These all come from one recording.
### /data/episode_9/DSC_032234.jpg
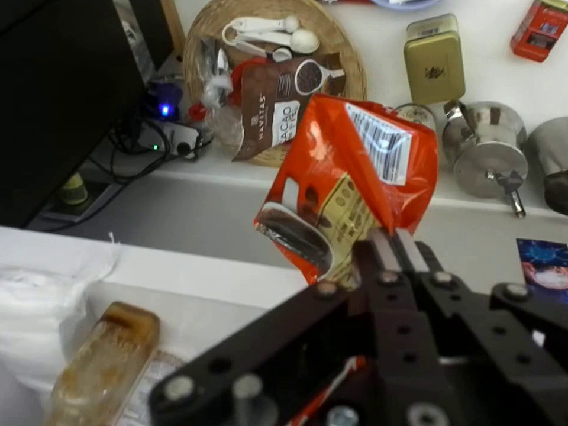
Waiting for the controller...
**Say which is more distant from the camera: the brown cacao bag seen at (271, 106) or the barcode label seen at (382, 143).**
The brown cacao bag

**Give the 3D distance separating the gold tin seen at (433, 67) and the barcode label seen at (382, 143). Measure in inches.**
Approximately 17.1 inches

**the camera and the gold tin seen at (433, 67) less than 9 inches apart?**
No

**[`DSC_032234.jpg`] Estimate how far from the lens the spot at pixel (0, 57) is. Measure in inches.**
Approximately 15.6 inches

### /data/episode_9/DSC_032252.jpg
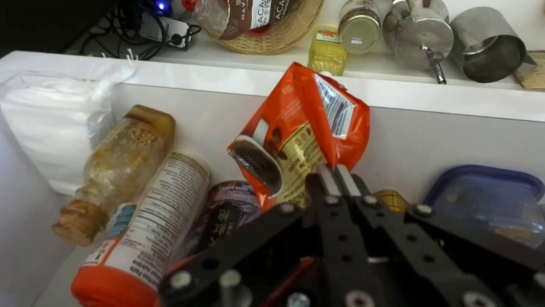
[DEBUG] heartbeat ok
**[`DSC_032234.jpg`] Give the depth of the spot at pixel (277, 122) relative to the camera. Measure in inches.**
Approximately 24.7 inches

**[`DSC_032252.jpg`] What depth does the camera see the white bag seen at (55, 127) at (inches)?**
Approximately 9.9 inches

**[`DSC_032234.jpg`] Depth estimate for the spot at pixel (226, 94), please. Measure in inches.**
Approximately 25.9 inches

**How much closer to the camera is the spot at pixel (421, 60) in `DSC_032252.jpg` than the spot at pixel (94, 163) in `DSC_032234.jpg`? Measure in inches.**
8.8 inches

